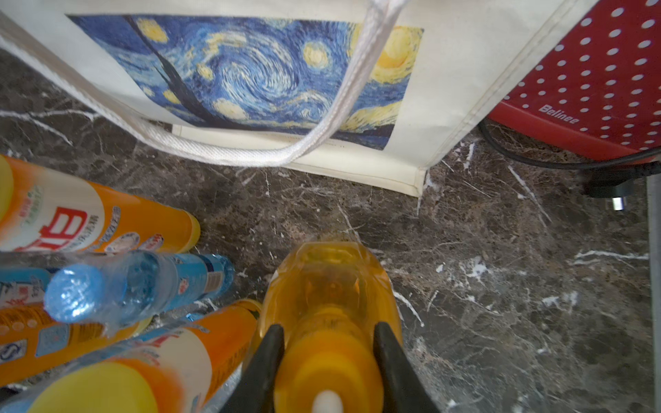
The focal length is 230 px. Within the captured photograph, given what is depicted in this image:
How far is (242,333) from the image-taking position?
0.205 meters

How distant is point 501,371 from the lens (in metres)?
0.269

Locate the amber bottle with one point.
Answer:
(332, 286)

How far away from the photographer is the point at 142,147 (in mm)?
334

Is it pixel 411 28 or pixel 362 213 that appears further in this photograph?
pixel 362 213

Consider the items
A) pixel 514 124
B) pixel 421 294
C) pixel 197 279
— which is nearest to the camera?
pixel 197 279

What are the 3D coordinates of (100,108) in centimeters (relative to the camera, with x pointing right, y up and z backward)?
(-14.6, 5.7, -14.7)

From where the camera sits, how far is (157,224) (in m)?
0.231

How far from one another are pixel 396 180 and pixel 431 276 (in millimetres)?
123

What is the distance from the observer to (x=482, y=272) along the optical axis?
29.2 centimetres

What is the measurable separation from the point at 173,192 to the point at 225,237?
9.8 centimetres

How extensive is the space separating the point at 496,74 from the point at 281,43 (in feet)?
0.445

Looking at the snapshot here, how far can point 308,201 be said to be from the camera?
0.314 meters

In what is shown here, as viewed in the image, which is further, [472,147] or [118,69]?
[472,147]

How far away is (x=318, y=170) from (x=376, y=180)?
80mm

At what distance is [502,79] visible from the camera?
14.3 cm

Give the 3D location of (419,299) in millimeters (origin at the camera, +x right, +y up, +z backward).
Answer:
(112, -109, -287)

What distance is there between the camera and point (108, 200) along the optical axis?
7.14 inches
